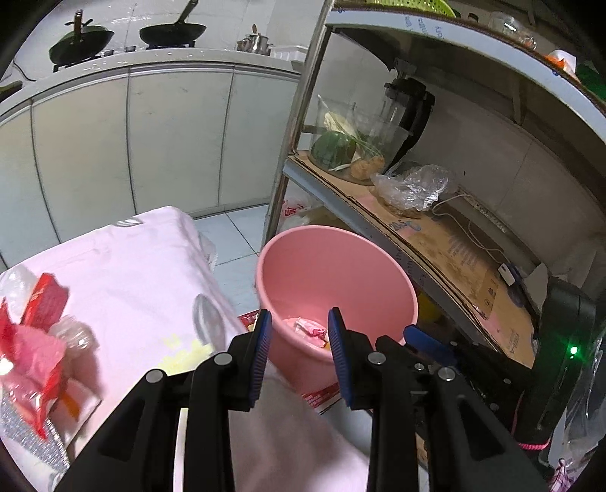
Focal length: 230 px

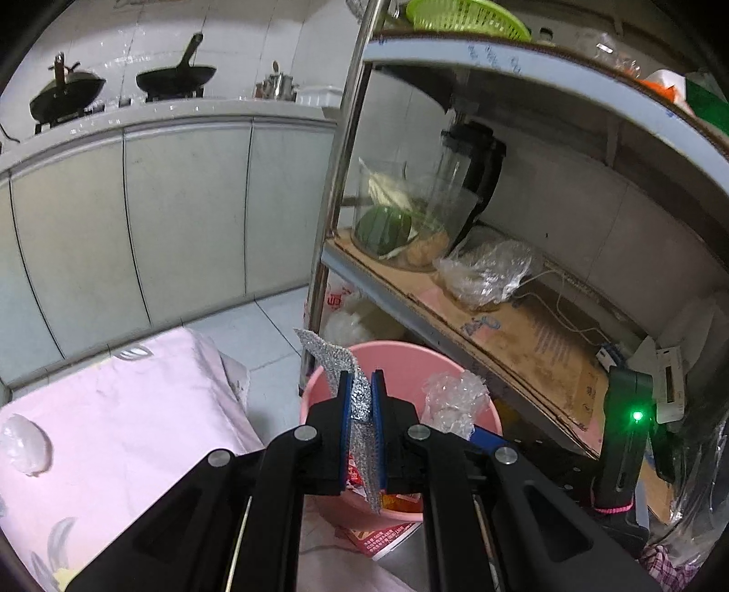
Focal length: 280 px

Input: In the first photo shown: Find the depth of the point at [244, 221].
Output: Roughly 114.1 cm.
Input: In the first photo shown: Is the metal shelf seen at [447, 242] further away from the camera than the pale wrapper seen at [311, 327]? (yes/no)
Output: No.
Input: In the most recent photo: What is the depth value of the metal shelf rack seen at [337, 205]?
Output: The camera is 49.8 cm from the metal shelf rack seen at [337, 205].
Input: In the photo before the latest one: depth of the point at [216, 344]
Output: Close to 19.9 cm.
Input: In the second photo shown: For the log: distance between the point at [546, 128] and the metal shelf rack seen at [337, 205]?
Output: Estimated: 53.8 cm.
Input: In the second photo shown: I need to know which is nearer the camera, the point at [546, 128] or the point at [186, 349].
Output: the point at [186, 349]
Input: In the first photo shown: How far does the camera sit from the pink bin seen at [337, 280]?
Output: That's 41.6 cm.
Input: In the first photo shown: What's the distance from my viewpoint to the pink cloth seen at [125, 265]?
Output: 22.6 cm.
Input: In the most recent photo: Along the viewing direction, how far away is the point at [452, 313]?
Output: Looks like 39.5 cm.
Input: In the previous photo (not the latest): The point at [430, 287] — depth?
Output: Roughly 34.0 cm from the viewpoint.
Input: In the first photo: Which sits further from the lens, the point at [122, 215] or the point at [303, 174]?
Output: The point at [122, 215].
